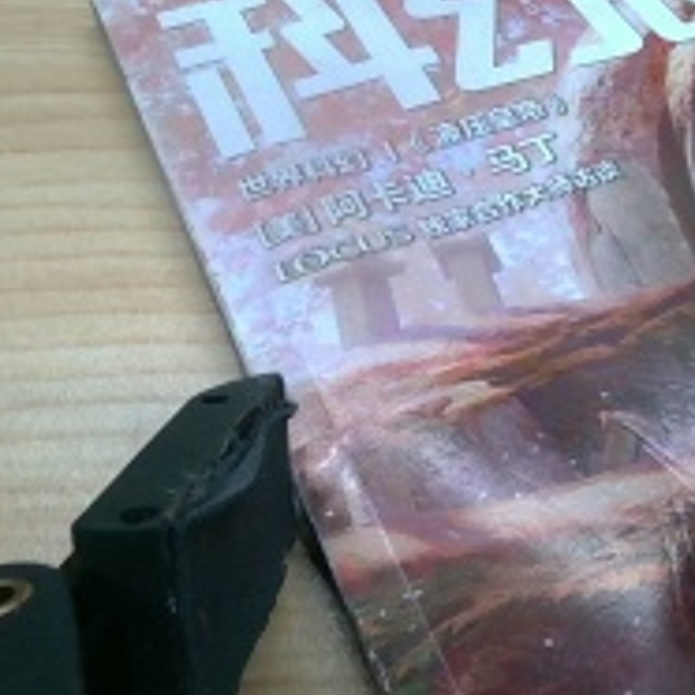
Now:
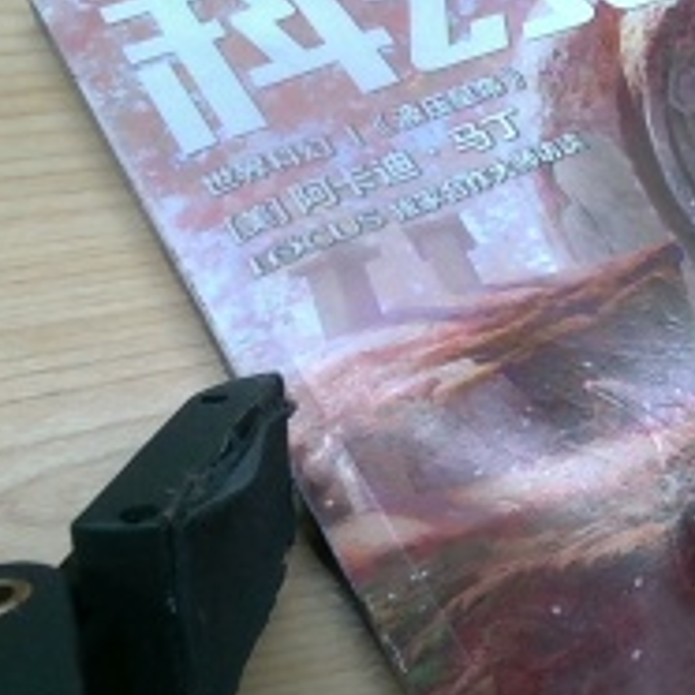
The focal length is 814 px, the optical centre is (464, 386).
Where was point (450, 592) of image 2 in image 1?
moved
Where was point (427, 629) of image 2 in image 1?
moved
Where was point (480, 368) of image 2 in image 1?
moved
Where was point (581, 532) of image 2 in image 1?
moved
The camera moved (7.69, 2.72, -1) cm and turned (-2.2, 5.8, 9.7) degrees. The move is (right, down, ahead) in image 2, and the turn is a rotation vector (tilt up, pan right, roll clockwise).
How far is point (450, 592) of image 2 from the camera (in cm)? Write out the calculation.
In image 1: it moved, so can't triangulate
Depth ≈ 8.9 cm
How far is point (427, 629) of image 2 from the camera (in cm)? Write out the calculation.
In image 1: it moved, so can't triangulate
Depth ≈ 8.6 cm
